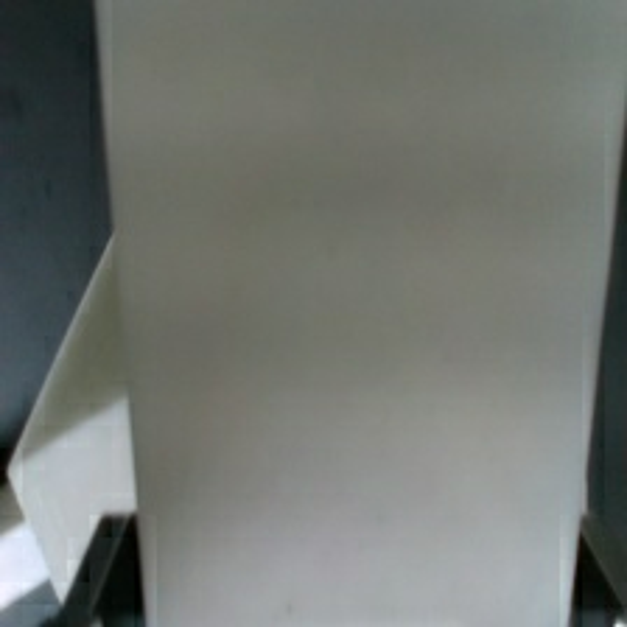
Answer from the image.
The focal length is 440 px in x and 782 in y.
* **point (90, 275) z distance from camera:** 0.215 meters
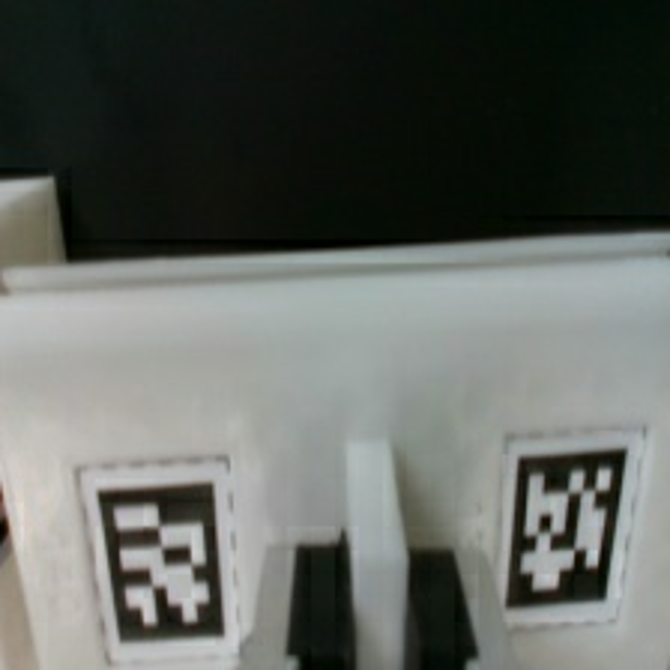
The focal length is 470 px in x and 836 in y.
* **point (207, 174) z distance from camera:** 0.127 meters
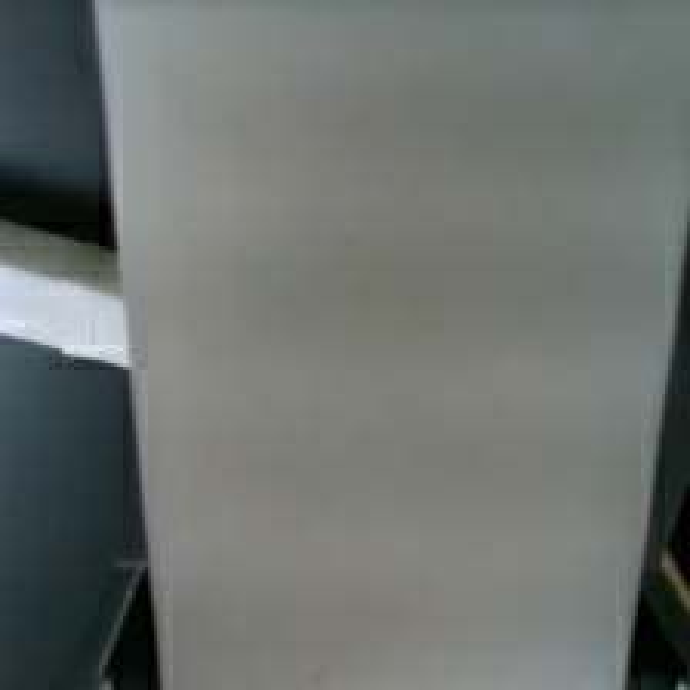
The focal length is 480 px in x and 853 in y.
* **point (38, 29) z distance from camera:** 0.227 meters
